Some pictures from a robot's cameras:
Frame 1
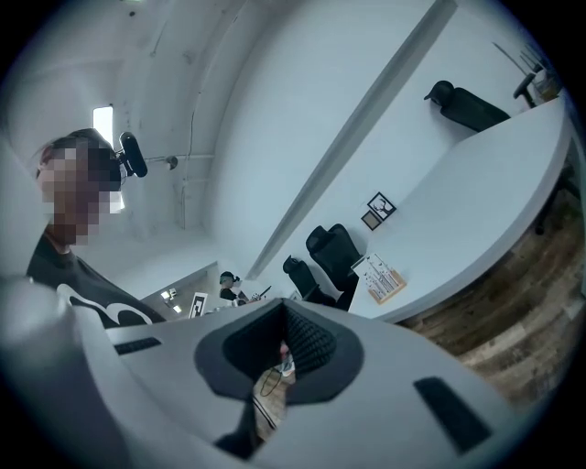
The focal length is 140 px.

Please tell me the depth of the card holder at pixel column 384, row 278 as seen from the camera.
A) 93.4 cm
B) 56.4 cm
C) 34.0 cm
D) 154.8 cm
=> C) 34.0 cm
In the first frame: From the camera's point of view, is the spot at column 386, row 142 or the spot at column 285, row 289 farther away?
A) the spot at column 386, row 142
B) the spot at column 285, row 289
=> B) the spot at column 285, row 289
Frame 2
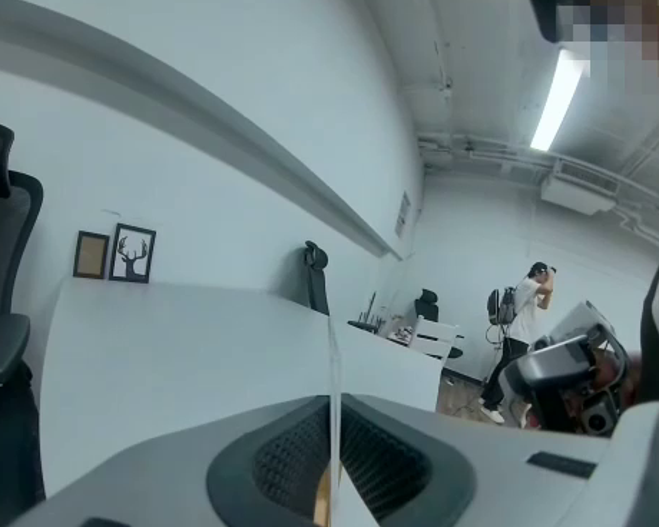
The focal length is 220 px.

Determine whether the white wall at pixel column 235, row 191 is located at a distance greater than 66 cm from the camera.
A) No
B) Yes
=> B) Yes
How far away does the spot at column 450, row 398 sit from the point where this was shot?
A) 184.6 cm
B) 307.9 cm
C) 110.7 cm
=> A) 184.6 cm
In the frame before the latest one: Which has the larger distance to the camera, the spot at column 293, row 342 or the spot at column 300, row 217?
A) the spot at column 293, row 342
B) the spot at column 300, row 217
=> B) the spot at column 300, row 217
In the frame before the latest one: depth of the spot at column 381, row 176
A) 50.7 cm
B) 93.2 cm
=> B) 93.2 cm
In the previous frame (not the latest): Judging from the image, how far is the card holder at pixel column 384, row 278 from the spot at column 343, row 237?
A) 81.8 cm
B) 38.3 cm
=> A) 81.8 cm
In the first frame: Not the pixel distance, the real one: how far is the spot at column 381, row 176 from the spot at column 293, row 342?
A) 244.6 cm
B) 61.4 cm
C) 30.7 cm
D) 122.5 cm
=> D) 122.5 cm
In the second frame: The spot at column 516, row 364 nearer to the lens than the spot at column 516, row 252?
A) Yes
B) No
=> A) Yes
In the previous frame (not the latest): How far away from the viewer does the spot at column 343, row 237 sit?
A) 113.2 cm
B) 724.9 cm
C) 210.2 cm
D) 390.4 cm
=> A) 113.2 cm
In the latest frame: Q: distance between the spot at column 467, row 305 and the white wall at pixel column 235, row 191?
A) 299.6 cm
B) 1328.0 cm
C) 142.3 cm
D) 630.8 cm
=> A) 299.6 cm
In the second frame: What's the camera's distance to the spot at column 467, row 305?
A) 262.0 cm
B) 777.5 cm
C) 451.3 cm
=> A) 262.0 cm
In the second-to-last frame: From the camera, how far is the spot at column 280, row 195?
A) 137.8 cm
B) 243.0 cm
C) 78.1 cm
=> A) 137.8 cm
